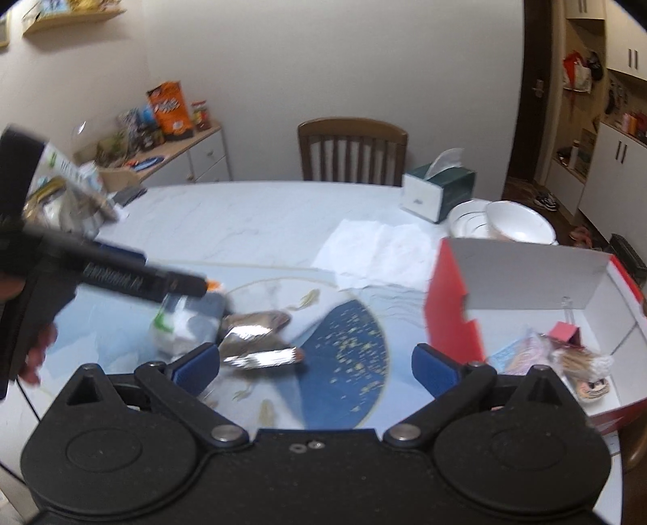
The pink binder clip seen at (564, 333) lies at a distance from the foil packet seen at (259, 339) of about 35.4 cm.
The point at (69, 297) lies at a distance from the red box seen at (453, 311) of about 31.4 cm.
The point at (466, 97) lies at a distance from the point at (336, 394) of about 121.9 cm.
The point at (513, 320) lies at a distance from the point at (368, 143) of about 102.1 cm.
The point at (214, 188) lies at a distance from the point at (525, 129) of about 296.4 cm.
